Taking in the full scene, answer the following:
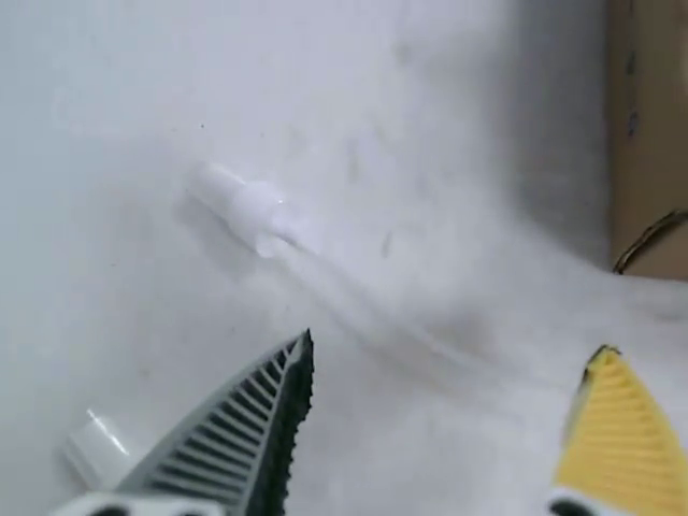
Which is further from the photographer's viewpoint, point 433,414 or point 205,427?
point 433,414

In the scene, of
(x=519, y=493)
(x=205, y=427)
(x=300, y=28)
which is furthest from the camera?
(x=300, y=28)

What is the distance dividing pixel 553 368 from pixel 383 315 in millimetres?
56

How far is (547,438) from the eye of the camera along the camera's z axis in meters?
0.151

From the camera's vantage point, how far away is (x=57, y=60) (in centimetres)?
21.3

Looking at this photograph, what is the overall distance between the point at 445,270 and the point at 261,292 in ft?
0.216

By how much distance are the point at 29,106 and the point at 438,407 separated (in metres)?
0.202

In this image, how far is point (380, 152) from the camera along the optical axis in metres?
0.185

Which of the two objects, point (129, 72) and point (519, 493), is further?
point (129, 72)

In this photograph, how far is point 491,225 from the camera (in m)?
0.172

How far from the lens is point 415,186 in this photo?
0.588 feet

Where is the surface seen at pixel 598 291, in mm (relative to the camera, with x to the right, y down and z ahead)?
(88, 13, 162)

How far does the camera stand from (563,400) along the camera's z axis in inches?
6.03

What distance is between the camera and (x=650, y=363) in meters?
0.154

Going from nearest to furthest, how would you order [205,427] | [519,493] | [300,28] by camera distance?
[205,427] < [519,493] < [300,28]

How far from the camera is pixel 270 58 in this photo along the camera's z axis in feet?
0.661

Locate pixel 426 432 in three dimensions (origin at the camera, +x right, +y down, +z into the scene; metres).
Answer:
(0.030, 0.056, 0.155)

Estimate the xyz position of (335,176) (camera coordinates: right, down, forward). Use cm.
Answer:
(0.1, -2.9, 18.4)

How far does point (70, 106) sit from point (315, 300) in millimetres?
135

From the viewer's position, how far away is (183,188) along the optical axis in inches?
7.59

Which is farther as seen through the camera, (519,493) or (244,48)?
(244,48)

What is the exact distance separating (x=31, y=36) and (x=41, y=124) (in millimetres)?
46

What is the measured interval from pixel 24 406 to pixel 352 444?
113mm
